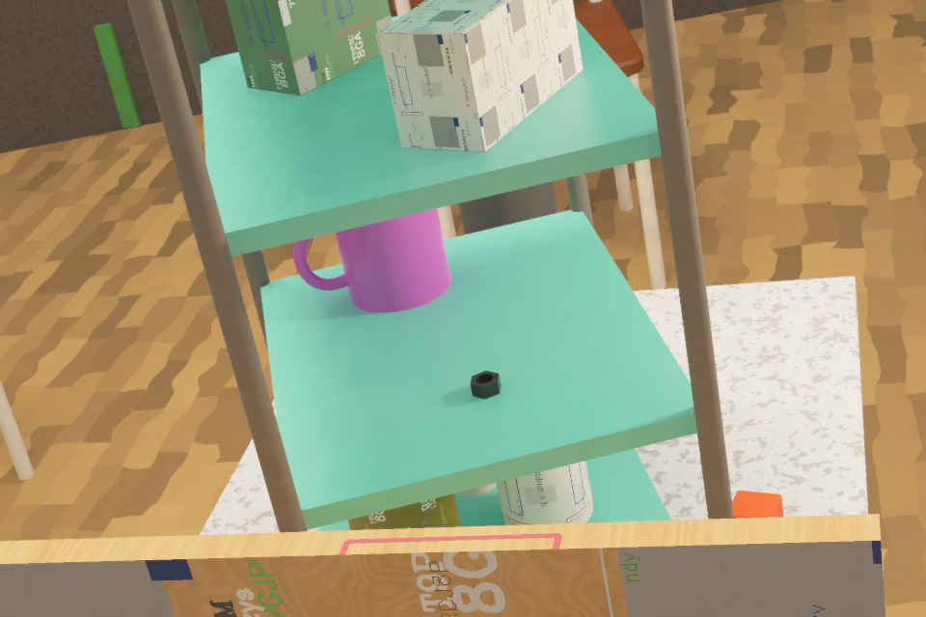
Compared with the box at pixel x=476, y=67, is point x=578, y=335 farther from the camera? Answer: Yes.
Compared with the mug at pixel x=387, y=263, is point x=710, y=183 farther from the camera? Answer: Yes.
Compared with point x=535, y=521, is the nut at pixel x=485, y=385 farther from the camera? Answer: No.
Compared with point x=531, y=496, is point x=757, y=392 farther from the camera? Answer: Yes.
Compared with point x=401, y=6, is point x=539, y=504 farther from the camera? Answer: No.
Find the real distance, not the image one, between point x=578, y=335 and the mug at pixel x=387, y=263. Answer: About 0.17 metres.
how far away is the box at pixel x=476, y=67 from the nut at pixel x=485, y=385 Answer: About 0.25 metres.
